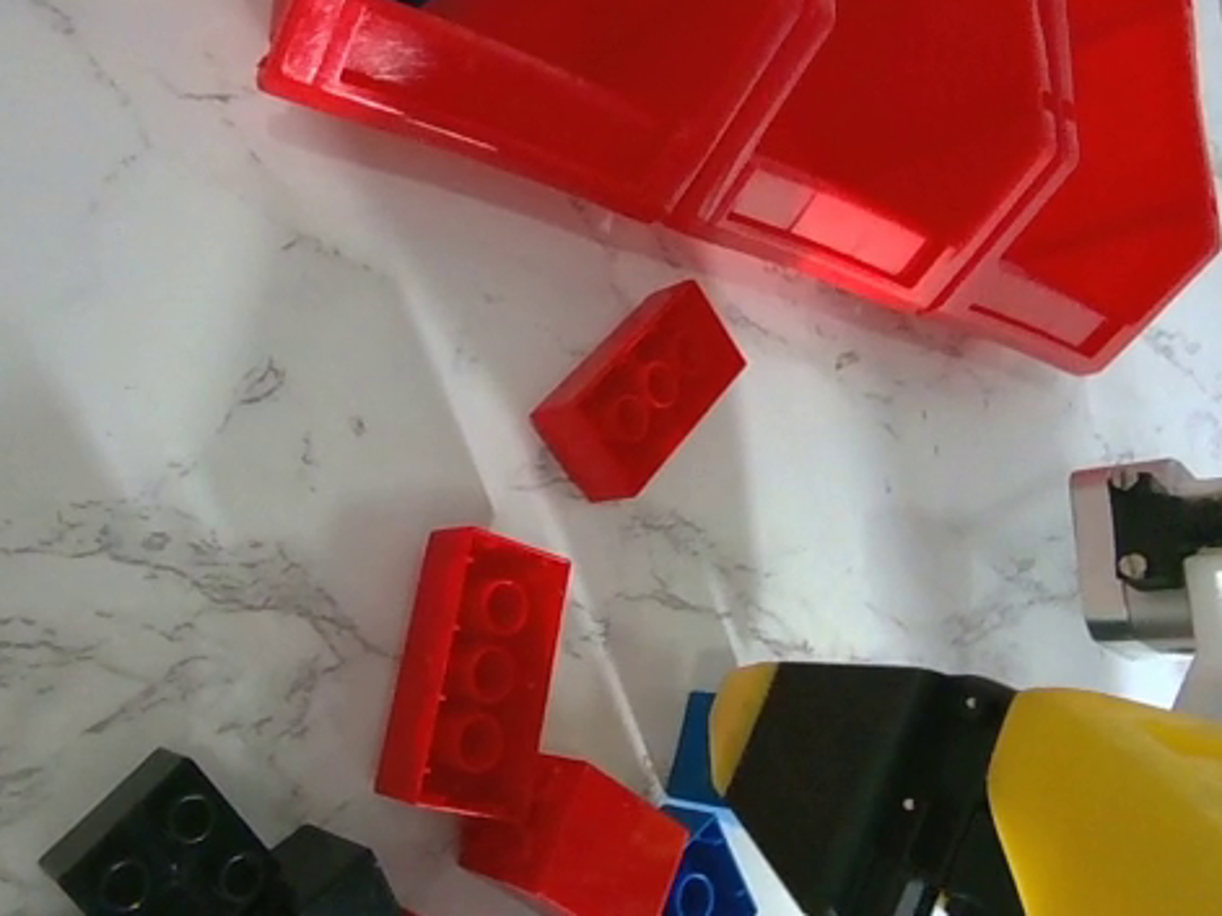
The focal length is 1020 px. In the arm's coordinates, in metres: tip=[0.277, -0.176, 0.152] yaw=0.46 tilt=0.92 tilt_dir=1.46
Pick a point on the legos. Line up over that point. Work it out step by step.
Legos: at (478, 670)
Where the gripper would land: (87, 677)
Offset right in the picture: about 0.085 m
Offset up in the picture: about 0.003 m
Picture right, in the arm's axes = (cos(yaw), sin(yaw)) = (cos(0.46), sin(0.46)) = (0.896, 0.444)
Picture up, in the arm's axes = (-sin(yaw), cos(yaw)) = (-0.444, 0.896)
Move = offset right * picture right + offset up * picture up = 0.085 * (0.896, 0.444) + 0.003 * (-0.444, 0.896) = (0.075, 0.040) m
Goal = tip + move = (0.277, -0.176) + (0.075, 0.040) = (0.352, -0.136) m
Distance to move = sqrt(0.075^2 + 0.040^2) = 0.085 m
Lined up before the move (within 0.02 m)? 0.085 >= 0.02, so no
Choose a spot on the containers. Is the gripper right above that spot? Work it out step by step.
Containers: at (686, 32)
Where the gripper would land: (87, 677)
Offset right in the picture: about 0.127 m
Offset up in the picture: about 0.171 m
Picture right, in the arm's axes = (cos(yaw), sin(yaw)) = (cos(0.46), sin(0.46)) = (0.896, 0.444)
Picture up, in the arm's axes = (-sin(yaw), cos(yaw)) = (-0.444, 0.896)
Move = offset right * picture right + offset up * picture up = 0.127 * (0.896, 0.444) + 0.171 * (-0.444, 0.896) = (0.038, 0.210) m
Goal = tip + move = (0.277, -0.176) + (0.038, 0.210) = (0.315, 0.034) m
Distance to move = sqrt(0.038^2 + 0.210^2) = 0.213 m
Lined up (within 0.02 m)? 0.213 >= 0.02, so no
